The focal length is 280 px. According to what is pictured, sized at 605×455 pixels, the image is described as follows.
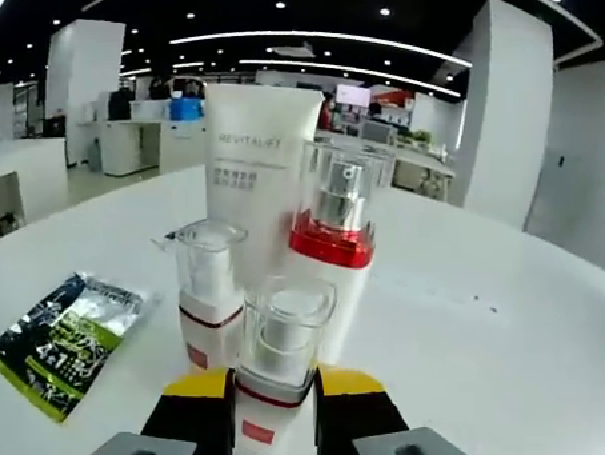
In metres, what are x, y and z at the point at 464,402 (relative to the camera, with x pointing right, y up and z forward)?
(0.141, -0.141, 0.173)

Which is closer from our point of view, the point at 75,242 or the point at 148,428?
the point at 148,428

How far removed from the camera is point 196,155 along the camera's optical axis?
99.77 inches

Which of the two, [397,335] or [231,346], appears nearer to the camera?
[231,346]

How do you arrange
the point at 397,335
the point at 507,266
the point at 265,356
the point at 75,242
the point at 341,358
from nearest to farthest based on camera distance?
the point at 265,356, the point at 341,358, the point at 397,335, the point at 75,242, the point at 507,266

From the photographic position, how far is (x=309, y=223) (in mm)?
121

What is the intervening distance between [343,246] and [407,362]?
167mm

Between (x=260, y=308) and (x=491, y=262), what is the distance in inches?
20.30

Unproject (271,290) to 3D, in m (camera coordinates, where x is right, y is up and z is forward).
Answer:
(-0.010, -0.021, 0.093)

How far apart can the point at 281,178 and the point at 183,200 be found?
42.0cm

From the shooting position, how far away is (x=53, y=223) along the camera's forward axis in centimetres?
33.0

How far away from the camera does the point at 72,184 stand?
2.57 m

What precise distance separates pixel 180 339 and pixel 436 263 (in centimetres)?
36.9

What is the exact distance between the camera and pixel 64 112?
9.358 ft

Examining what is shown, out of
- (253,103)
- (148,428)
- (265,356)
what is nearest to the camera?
(148,428)

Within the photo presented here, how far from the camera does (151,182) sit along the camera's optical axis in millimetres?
574

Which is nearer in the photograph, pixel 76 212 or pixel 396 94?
pixel 76 212

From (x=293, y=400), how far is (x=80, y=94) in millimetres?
4853

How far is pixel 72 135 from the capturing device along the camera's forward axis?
3035 millimetres

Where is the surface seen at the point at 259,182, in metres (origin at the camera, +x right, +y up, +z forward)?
(-0.019, 0.021, 0.125)

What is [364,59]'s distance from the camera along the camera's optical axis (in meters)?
5.07

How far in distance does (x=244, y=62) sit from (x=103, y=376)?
249.90 inches

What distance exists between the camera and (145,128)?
3.08 m
